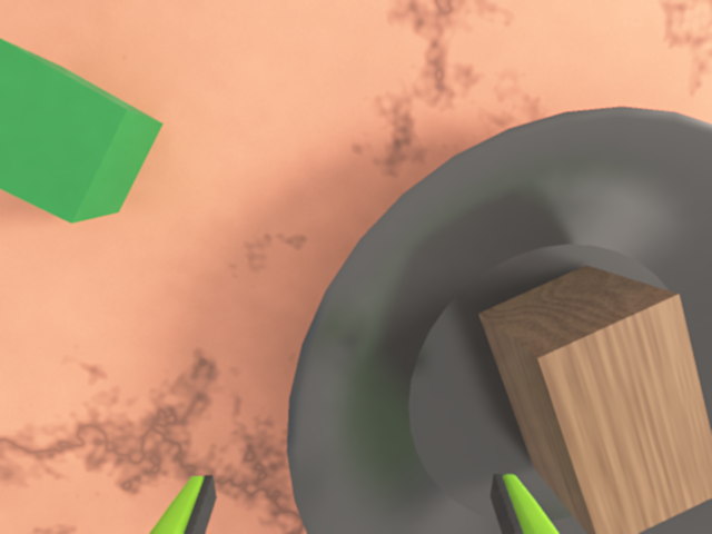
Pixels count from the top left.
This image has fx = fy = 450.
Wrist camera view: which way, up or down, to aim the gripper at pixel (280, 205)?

Up.

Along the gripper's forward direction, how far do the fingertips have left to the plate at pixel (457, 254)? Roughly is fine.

43 millimetres.

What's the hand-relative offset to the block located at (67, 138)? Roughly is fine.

Left by 62 millimetres, up by 84 millimetres, forward by 18 millimetres.

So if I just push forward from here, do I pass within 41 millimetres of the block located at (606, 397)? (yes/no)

No.

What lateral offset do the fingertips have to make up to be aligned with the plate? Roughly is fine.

Right by 32 millimetres.

